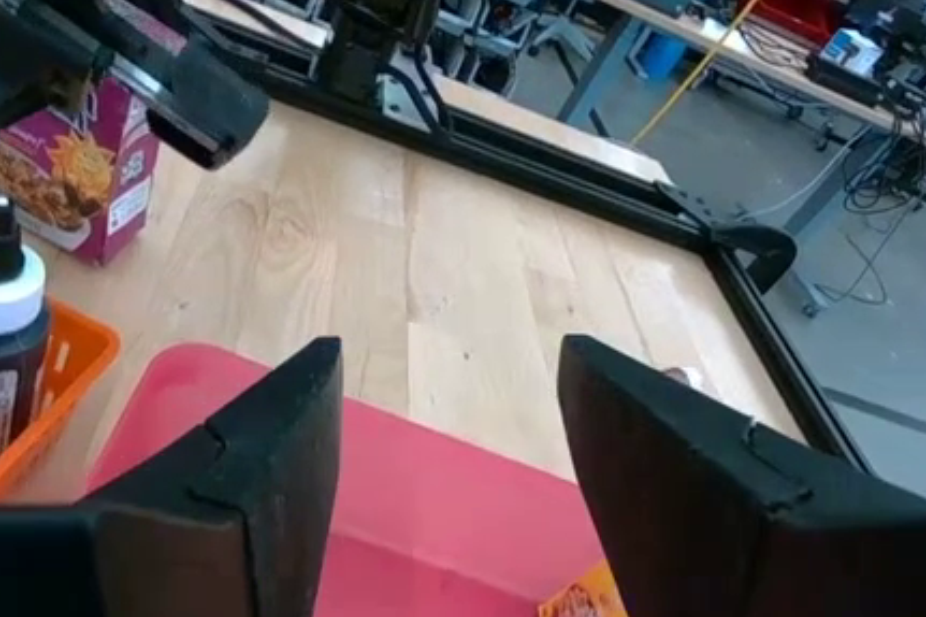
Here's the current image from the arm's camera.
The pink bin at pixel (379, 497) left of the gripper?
yes
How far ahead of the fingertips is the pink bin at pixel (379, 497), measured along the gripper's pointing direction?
Measured along the approach axis, the fingertips are short of the pink bin at pixel (379, 497) by 13.2 centimeters.
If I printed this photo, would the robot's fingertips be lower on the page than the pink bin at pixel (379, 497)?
No.
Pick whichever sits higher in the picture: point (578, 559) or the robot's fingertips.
In the picture, the robot's fingertips appear higher than point (578, 559).
